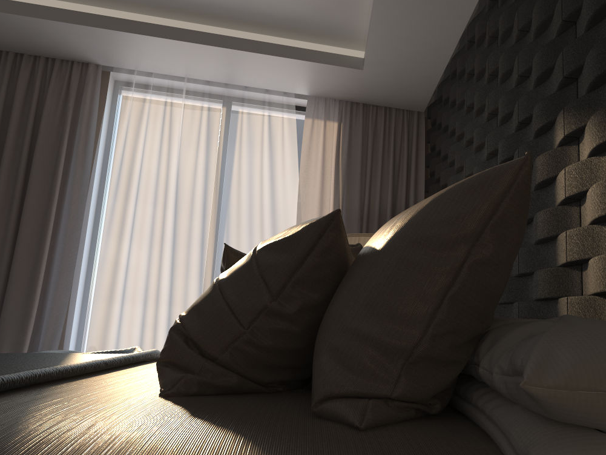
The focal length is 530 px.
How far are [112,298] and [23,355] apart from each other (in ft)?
6.95

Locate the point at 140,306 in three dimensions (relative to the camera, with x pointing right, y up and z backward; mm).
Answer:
(-1103, -539, -3794)

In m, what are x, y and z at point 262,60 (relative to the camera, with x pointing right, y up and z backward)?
(-0.27, 1.13, -3.67)

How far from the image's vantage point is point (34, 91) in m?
3.87

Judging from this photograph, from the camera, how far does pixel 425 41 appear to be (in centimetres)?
319

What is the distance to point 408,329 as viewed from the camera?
36.0 inches

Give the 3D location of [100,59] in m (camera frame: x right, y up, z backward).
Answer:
(-1.40, 1.18, -3.89)

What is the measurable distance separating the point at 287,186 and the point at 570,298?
277cm

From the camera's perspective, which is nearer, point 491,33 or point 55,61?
point 491,33

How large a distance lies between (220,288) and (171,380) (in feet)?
0.73

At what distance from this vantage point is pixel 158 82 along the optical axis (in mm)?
4043

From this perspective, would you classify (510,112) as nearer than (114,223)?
Yes

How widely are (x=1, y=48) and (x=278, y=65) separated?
1.90 m

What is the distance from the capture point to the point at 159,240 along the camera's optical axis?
12.6 ft

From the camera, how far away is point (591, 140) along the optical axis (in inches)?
55.9

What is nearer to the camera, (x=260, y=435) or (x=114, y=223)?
(x=260, y=435)

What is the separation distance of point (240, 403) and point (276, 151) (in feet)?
10.4

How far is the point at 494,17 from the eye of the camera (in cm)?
247

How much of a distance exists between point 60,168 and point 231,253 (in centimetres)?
264

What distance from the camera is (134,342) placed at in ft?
12.3

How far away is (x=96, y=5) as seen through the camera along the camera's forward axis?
3.55 m

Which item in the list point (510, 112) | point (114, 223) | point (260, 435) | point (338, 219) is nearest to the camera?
point (260, 435)

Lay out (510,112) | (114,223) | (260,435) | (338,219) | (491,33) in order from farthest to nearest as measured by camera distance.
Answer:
1. (114,223)
2. (491,33)
3. (510,112)
4. (338,219)
5. (260,435)
